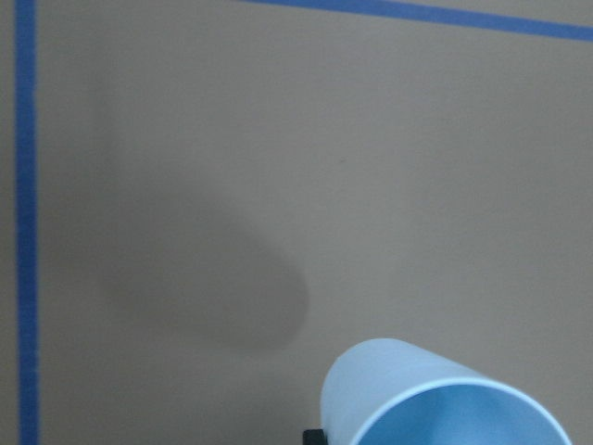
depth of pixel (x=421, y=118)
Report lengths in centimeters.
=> Close to 29.1 cm.
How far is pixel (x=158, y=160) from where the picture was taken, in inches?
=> 9.9 in or so.
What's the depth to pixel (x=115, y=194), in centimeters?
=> It's 24.8 cm away.
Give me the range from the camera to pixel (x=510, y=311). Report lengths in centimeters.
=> Roughly 31.8 cm.
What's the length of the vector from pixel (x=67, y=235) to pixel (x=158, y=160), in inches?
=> 2.5 in
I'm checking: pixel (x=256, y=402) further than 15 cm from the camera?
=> Yes
